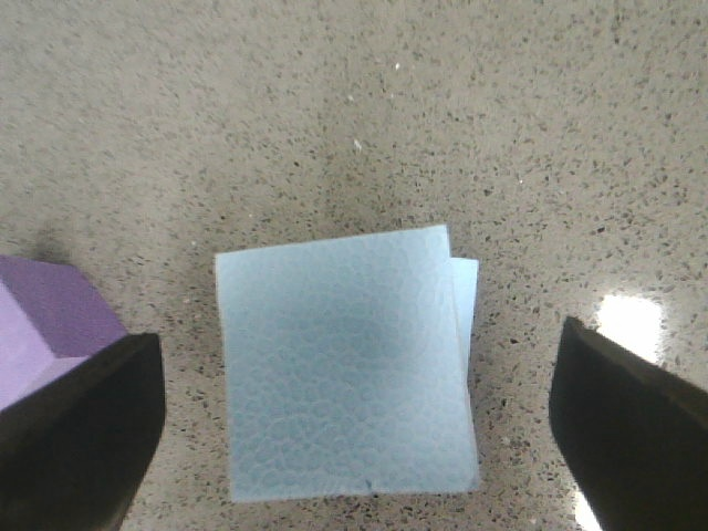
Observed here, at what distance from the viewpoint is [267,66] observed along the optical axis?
283 mm

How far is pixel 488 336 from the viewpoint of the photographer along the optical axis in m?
0.238

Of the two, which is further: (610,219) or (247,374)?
(610,219)

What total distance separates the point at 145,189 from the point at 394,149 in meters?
0.132

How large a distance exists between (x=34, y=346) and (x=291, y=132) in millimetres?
147

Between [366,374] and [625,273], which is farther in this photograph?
[625,273]

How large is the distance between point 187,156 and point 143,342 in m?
0.207

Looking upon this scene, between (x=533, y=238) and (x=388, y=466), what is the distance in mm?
150

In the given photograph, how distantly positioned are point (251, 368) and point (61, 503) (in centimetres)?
6.3

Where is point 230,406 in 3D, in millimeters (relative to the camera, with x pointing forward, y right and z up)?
(130, -30, -40)

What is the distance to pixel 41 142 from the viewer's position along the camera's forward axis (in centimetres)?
30.2

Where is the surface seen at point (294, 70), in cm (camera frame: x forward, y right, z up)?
(27.9, -3.1, 8.8)

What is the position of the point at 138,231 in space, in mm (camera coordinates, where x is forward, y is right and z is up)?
(281, -111, 5)

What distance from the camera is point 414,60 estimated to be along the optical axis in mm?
267

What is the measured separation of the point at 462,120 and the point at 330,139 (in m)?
0.065

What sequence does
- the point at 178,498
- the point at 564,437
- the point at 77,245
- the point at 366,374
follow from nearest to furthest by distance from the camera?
1. the point at 564,437
2. the point at 366,374
3. the point at 178,498
4. the point at 77,245

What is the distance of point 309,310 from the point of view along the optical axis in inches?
5.09

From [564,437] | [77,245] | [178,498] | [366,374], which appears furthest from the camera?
[77,245]

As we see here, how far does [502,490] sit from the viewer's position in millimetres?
227

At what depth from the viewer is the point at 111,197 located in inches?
11.32

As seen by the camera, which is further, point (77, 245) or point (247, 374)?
point (77, 245)

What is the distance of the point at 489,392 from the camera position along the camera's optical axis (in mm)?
234

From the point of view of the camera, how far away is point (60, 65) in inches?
12.16
